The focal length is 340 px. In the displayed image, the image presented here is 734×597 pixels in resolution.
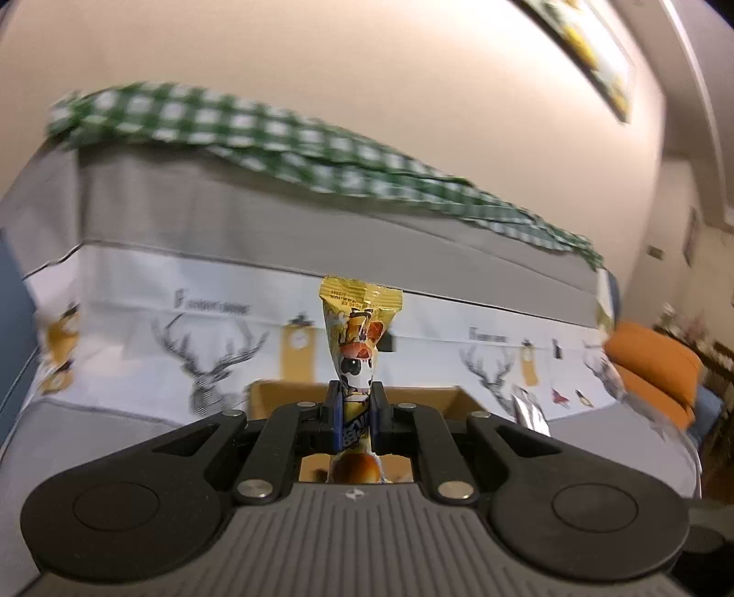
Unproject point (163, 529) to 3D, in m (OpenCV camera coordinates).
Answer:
(-0.035, 0.040, 0.045)

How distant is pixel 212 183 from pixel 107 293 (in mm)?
238

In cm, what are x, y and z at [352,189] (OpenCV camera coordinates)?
(-0.9, -21.0, 57.6)

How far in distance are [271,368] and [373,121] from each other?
585 millimetres

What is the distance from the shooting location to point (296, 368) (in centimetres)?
56.1

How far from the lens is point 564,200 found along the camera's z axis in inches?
41.51

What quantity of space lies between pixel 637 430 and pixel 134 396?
1.191m

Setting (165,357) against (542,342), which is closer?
(165,357)

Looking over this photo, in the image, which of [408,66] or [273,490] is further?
[408,66]

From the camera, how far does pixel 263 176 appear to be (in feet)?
1.676

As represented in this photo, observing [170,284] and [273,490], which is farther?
[170,284]

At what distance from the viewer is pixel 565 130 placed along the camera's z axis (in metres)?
0.960

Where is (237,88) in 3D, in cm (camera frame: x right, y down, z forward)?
(-24.8, -45.6, 56.8)

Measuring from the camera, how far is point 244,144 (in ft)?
1.544

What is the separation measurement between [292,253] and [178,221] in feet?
0.650

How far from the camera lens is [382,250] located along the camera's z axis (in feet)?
2.088

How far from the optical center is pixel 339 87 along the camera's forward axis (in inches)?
25.58

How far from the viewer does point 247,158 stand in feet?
1.570

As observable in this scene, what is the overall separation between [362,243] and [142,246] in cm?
37.9

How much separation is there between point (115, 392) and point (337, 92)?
716mm

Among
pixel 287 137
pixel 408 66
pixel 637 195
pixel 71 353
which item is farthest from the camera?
pixel 637 195

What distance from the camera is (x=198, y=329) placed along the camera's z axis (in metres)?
0.497

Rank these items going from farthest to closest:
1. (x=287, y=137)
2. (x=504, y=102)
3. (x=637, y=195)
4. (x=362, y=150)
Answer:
(x=637, y=195)
(x=504, y=102)
(x=362, y=150)
(x=287, y=137)
